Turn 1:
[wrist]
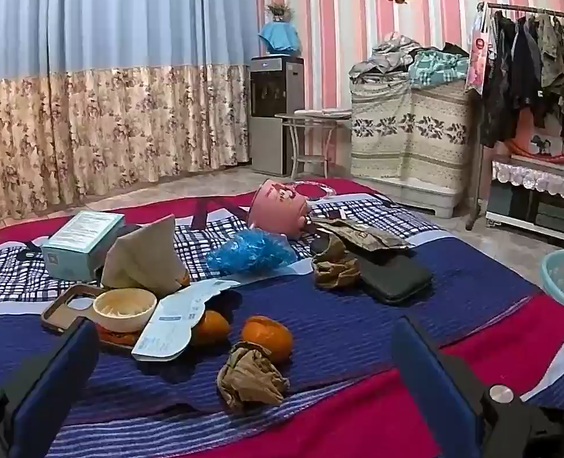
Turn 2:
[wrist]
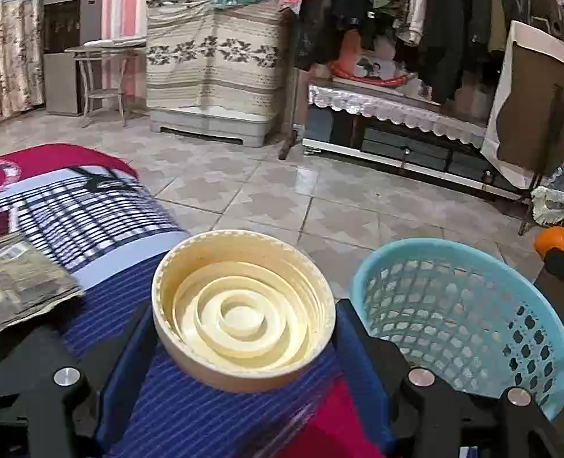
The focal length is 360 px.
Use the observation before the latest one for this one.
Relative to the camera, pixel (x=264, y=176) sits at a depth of 301 centimeters.
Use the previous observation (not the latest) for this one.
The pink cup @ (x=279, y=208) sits 48 centimeters from the camera.
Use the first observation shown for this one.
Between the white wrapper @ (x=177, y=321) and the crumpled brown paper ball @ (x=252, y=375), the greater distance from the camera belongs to the white wrapper.
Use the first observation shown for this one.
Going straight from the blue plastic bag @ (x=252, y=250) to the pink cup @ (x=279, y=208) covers 10 centimeters.
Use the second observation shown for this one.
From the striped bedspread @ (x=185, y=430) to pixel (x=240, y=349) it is 11 centimeters.
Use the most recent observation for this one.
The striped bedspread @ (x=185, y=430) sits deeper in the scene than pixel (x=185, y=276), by 6 centimeters.
